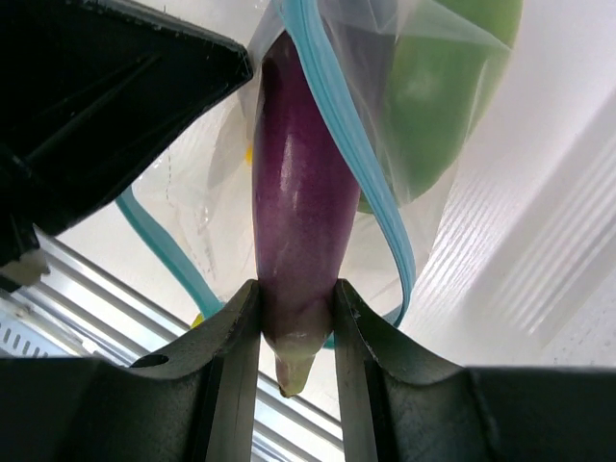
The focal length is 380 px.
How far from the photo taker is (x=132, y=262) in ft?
1.060

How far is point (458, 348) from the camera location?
291 millimetres

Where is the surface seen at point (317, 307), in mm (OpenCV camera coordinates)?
(3, 25, 130)

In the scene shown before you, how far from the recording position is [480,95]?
24.7cm

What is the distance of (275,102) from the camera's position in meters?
0.120

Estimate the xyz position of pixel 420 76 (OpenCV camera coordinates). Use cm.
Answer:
(7.4, -10.3, 24.6)

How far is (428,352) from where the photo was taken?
79 millimetres

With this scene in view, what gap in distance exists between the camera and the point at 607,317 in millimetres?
267

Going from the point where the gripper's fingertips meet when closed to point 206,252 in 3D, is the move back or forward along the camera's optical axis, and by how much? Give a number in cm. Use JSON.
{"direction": "forward", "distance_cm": 14.1}

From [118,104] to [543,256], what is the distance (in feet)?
0.912

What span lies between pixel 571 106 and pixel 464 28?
87mm

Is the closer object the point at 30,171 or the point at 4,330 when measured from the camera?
the point at 30,171

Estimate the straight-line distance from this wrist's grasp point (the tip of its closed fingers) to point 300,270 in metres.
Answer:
0.025

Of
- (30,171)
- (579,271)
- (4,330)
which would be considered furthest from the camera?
(4,330)

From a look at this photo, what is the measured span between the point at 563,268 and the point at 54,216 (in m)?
0.301

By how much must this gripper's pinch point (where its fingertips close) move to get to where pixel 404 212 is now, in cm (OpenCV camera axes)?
(7.2, -3.6, 11.8)

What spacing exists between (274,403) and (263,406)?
12mm

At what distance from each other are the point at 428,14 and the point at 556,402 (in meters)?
0.261

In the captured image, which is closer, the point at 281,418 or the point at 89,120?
the point at 89,120

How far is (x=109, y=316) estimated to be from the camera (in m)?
0.339

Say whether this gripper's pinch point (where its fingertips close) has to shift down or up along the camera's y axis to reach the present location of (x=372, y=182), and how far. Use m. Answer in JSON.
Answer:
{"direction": "up", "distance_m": 0.038}

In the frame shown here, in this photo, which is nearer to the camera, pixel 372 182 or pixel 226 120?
pixel 372 182

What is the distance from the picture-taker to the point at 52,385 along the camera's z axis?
0.106 feet

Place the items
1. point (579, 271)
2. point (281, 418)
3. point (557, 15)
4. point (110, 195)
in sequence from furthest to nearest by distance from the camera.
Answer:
point (281, 418)
point (579, 271)
point (557, 15)
point (110, 195)

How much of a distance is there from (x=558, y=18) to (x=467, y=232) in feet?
0.478

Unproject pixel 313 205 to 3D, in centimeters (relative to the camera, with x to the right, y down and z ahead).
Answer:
(0.2, -0.9, 12.1)

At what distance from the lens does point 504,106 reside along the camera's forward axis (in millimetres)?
250
